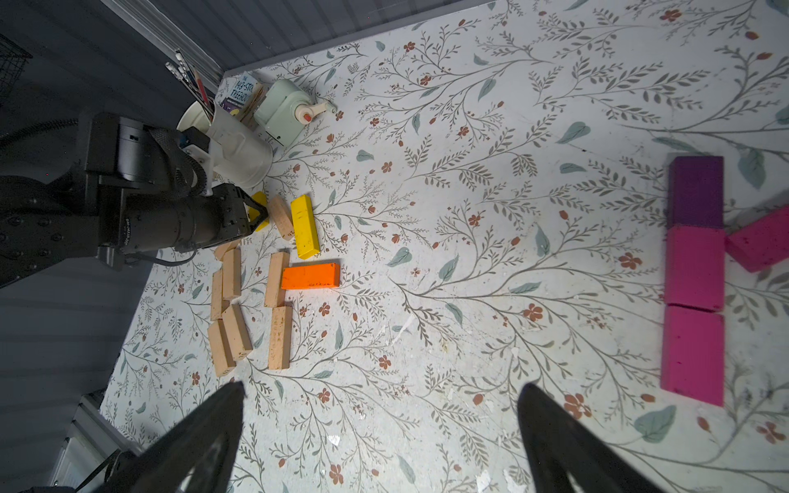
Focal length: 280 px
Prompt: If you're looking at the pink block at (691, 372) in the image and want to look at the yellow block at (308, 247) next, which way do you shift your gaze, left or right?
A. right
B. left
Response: B

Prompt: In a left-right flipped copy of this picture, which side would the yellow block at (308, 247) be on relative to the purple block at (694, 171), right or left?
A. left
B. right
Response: B

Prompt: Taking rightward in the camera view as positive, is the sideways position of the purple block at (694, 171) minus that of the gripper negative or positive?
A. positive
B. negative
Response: A

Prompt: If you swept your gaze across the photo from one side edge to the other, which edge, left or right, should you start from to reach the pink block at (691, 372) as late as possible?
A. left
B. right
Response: A

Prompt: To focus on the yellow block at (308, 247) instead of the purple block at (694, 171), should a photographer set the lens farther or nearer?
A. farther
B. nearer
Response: A

